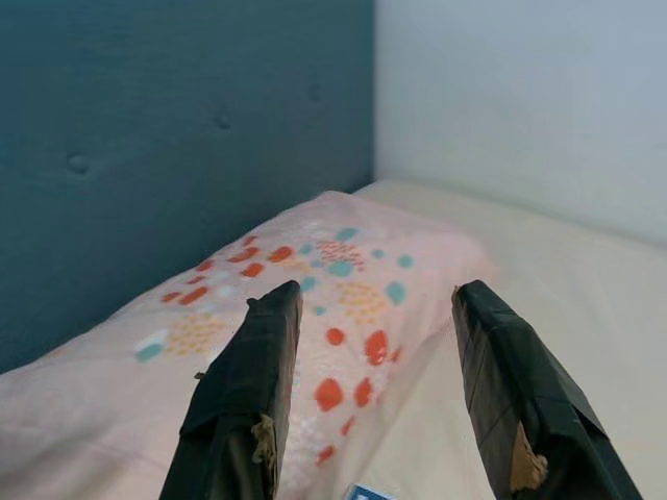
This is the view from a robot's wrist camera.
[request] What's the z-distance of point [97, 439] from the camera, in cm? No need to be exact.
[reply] 34
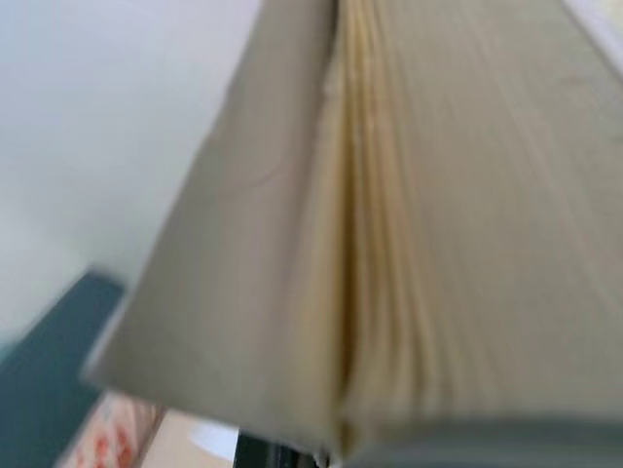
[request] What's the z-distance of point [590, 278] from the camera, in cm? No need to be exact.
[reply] 9
